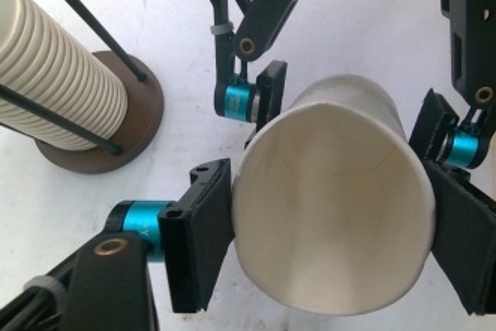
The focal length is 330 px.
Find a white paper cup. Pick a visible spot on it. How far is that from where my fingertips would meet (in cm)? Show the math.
Where the fingertips would meet: at (324, 201), depth ≈ 11.4 cm
White paper cup: at (334, 217), depth ≈ 12.8 cm
Ahead = object depth - fingertip depth = 12.8 - 11.4 = 1.4 cm
Right of the fingertips ≈ 0.5 cm
Down from the fingertips ≈ 0.8 cm
Straight-line distance = sqrt(ahead^2 + right^2 + down^2) = sqrt(1.4^2 + 0.5^2 + 0.8^2) = 1.7 cm
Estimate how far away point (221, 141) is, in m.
0.26
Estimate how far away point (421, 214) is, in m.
0.09
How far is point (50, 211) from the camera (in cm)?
25.3
